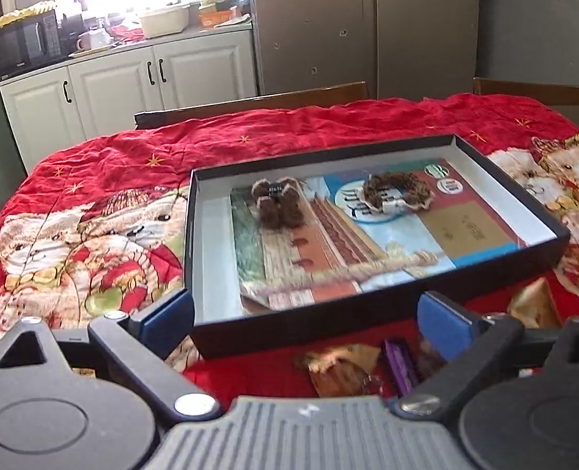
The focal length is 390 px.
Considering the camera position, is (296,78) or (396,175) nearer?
(396,175)

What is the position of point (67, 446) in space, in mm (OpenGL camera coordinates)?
(-36, -35, -48)

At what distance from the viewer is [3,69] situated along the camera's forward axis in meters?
1.458

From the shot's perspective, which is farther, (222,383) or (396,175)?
(396,175)

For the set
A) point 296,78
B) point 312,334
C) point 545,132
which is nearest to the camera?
point 312,334

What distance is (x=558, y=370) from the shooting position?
0.062 m

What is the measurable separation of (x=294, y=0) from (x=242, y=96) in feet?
2.024

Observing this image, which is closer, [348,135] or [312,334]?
[312,334]

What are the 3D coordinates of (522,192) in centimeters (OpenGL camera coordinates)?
(23.0, 3.8, -33.2)

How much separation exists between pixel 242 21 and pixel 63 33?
2.985 feet

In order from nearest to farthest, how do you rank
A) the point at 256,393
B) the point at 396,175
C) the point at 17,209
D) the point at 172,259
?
the point at 256,393, the point at 172,259, the point at 396,175, the point at 17,209

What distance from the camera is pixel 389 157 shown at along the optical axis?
44.0cm

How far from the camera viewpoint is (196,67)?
162.7 cm

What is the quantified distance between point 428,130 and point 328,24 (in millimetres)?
944

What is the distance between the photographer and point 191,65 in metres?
1.617

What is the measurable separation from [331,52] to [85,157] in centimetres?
106.9

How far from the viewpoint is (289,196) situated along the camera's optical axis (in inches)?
14.20

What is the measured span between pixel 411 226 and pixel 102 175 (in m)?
0.415

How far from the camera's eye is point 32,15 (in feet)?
4.347

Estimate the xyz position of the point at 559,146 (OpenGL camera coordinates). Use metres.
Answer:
(0.410, 0.126, -0.473)

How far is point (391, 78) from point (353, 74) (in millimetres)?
159

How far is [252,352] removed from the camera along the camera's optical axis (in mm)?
269

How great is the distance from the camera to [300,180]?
432mm
